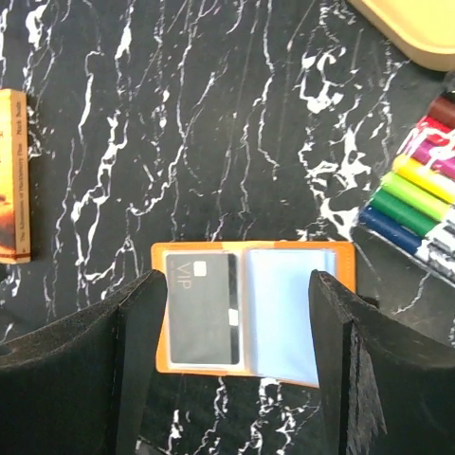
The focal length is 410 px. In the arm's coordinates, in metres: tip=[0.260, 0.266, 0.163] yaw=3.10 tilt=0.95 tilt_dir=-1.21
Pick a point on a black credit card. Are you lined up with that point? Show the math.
Black credit card: pixel (200, 272)
Spot straight below the gripper: (343, 252)
Gap right in the picture ≈ -0.105 m
Gap up in the picture ≈ -0.017 m
Picture right, in the arm's axes = (cos(yaw), sin(yaw)) = (cos(3.10), sin(3.10)) = (-0.999, 0.042)
Picture up, in the arm's axes = (-sin(yaw), cos(yaw)) = (-0.042, -0.999)
Move = gap right * picture right + gap up * picture up = -0.105 * (-0.999, 0.042) + (-0.017) * (-0.042, -0.999) = (0.106, 0.013) m
Target = tip + move = (0.260, 0.266) + (0.106, 0.013) = (0.366, 0.279) m
Distance to move = sqrt(0.106^2 + 0.013^2) = 0.107 m
Lined up (within 0.02 m)? 0.107 >= 0.02, so no
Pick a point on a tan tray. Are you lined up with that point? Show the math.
Tan tray: pixel (451, 33)
Spot straight below the gripper: (343, 252)
Gap right in the picture ≈ 0.066 m
Gap up in the picture ≈ 0.132 m
Picture right, in the arm's axes = (cos(yaw), sin(yaw)) = (cos(3.10), sin(3.10)) = (-0.999, 0.042)
Picture up, in the arm's axes = (-sin(yaw), cos(yaw)) = (-0.042, -0.999)
Move = gap right * picture right + gap up * picture up = 0.066 * (-0.999, 0.042) + 0.132 * (-0.042, -0.999) = (-0.071, -0.129) m
Target = tip + move = (0.260, 0.266) + (-0.071, -0.129) = (0.189, 0.137) m
Distance to move = sqrt((-0.071)^2 + (-0.129)^2) = 0.147 m
Lined up (within 0.02 m)? 0.147 >= 0.02, so no
